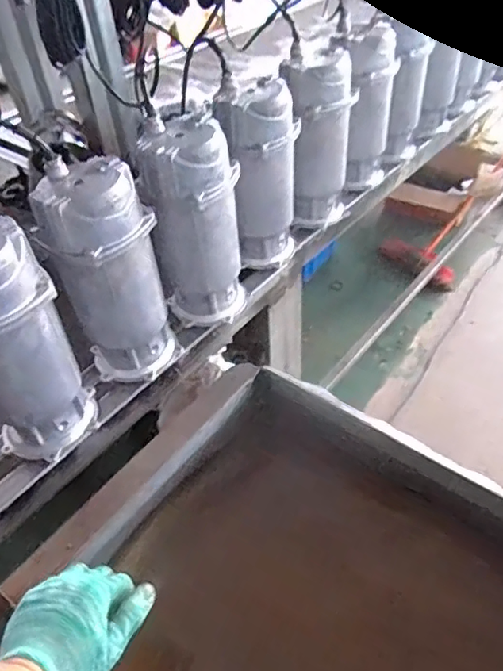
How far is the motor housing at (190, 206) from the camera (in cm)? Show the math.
Opposite edges: (178, 116), (215, 323)
Real span: about 31.5 cm
Span in pixels = sqrt((215 - 178)^2 + (323 - 116)^2) = 210 px
Focal length: about 540 px
Depth = focal length * real span / span in pixels = 540 * 31.5 / 210 = 81.0 cm
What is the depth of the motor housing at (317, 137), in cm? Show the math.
Opposite edges: (299, 44), (315, 228)
Real span: about 34.0 cm
Span in pixels = sqrt((315 - 299)^2 + (228 - 44)^2) = 185 px
Depth = focal length * real span / span in pixels = 540 * 34.0 / 185 = 99.2 cm
